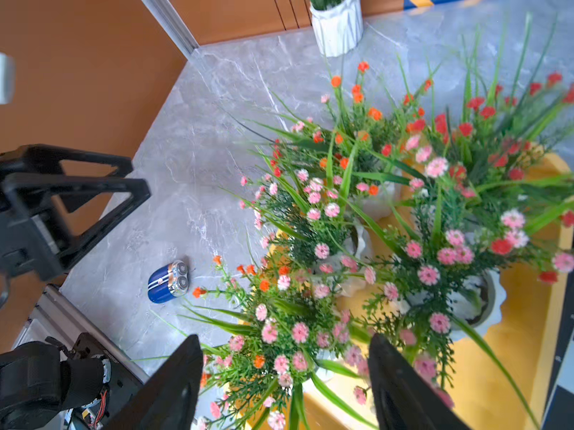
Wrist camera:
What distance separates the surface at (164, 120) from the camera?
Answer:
Around 64.4 cm.
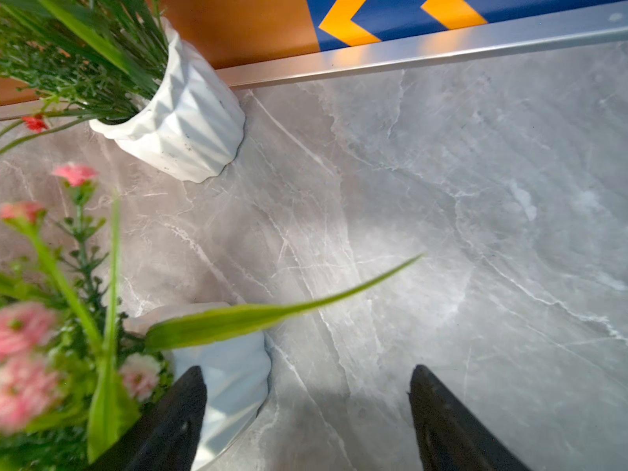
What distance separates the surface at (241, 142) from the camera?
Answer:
Around 23.8 cm.
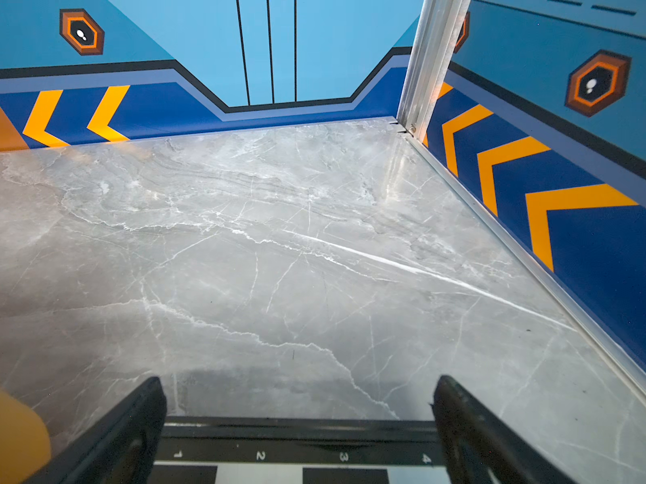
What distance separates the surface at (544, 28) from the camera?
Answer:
Around 28.3 cm.
